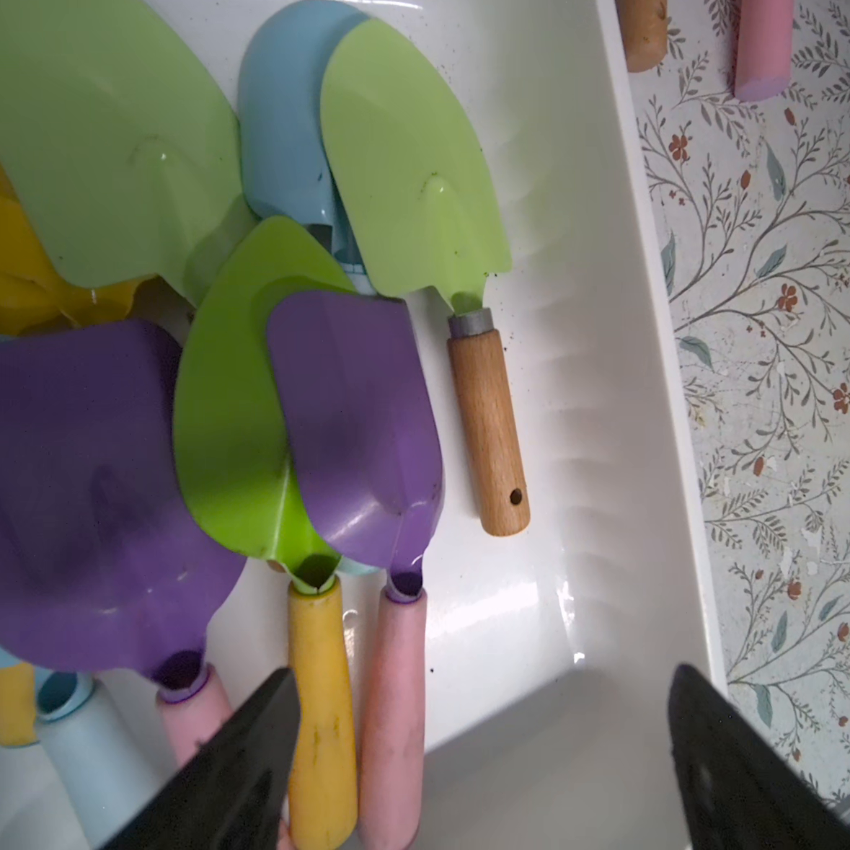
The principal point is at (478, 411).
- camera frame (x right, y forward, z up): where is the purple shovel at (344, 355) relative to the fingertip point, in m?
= (-0.043, 0.057, 0.068)
